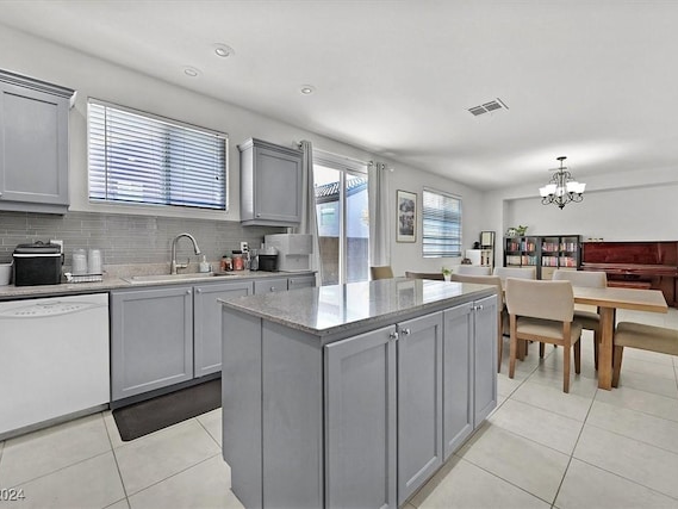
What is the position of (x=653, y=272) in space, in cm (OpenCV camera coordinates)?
(585, 33, 590)

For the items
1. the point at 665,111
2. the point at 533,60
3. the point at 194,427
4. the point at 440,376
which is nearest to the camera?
the point at 440,376

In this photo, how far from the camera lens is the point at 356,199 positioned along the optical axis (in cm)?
483

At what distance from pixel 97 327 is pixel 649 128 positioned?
605 cm

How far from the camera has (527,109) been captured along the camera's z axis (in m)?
3.39

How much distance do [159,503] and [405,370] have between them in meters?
1.27

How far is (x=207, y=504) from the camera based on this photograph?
56.0 inches

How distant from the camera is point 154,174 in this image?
2.88 meters

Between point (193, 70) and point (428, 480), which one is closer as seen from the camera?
point (428, 480)

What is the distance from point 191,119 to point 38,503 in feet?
9.71

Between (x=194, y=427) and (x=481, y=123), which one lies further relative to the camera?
(x=481, y=123)

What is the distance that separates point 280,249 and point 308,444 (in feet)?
7.95

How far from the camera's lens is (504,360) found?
3.20 metres

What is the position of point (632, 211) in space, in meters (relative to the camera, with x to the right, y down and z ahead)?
(5.95, -0.87, 6.43)

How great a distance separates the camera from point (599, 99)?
124 inches

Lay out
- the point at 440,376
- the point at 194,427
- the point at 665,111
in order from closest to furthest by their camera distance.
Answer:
the point at 440,376, the point at 194,427, the point at 665,111

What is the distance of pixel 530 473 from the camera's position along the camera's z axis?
161 centimetres

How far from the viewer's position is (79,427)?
203 centimetres

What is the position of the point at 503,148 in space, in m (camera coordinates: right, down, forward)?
(2.46, -1.59, 4.74)

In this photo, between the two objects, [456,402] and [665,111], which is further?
[665,111]

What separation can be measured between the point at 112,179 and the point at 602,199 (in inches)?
337

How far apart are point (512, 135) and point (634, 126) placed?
52.5 inches

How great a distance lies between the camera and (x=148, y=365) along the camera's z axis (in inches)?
91.7
